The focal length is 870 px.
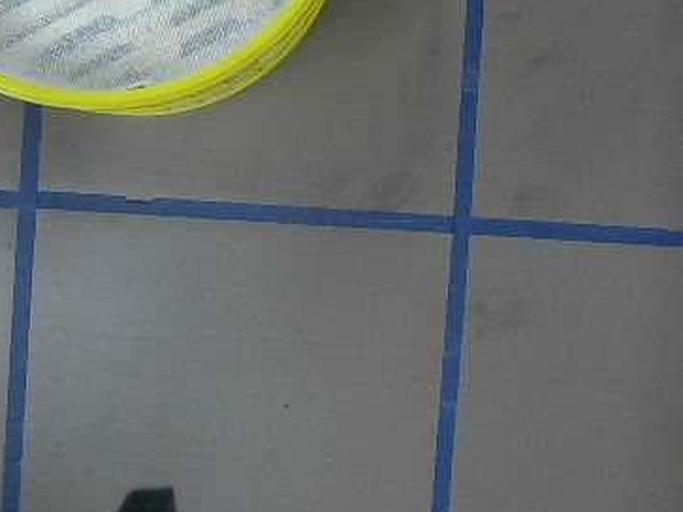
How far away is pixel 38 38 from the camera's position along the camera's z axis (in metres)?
0.39

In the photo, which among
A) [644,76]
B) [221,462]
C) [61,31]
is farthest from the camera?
[221,462]

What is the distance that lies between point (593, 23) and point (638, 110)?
0.06m

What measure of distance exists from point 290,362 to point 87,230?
0.14 meters

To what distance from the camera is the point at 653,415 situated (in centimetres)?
50.5

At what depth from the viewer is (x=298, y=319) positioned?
501mm

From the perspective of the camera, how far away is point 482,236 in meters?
0.49

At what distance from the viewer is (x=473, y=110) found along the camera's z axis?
484 mm

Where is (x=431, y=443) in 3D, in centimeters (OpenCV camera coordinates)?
(5.2, 10.7, 50.9)

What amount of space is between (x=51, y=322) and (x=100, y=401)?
0.05 m

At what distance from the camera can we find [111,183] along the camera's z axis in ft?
1.61

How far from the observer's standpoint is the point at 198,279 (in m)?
0.50

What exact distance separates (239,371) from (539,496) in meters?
0.19

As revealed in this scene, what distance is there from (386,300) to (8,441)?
0.23 meters

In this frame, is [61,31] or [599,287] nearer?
[61,31]

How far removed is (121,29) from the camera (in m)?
0.40

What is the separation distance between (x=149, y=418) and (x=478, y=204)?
22.3cm

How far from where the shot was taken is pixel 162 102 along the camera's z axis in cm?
36.6

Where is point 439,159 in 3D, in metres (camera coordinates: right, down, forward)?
(0.055, -0.055, 0.488)

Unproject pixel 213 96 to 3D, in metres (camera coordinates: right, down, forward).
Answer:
(-0.066, -0.083, 0.449)

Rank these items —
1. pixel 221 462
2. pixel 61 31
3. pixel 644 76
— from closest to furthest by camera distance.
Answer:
pixel 61 31
pixel 644 76
pixel 221 462

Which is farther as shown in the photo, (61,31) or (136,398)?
(136,398)
